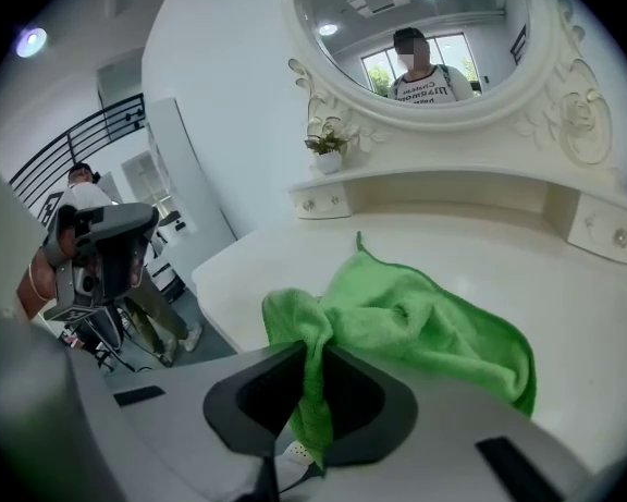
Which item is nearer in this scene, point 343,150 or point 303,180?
point 343,150

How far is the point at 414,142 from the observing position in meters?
0.262

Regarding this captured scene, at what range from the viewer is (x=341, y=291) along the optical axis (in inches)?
5.77

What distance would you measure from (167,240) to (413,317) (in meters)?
2.832

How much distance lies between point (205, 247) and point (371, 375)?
4.990ft

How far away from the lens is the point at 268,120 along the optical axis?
48.2 cm

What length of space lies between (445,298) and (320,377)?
126 millimetres

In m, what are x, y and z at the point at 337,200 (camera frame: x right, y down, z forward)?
(0.050, -0.104, 0.332)

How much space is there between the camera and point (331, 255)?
23.9cm

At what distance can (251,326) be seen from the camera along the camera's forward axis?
0.542 feet

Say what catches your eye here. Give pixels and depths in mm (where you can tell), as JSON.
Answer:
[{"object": "table", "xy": [578, 303]}, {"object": "person", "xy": [90, 195]}, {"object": "cloth", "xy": [427, 321], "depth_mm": 111}]

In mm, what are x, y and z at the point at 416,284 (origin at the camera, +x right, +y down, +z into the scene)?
(96, 31, 136)

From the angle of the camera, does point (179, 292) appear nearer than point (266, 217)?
No

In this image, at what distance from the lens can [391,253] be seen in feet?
0.648

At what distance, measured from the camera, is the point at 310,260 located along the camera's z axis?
244mm

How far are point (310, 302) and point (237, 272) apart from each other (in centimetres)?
22.0

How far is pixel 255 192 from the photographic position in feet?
2.611

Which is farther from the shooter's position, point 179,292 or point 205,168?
point 179,292
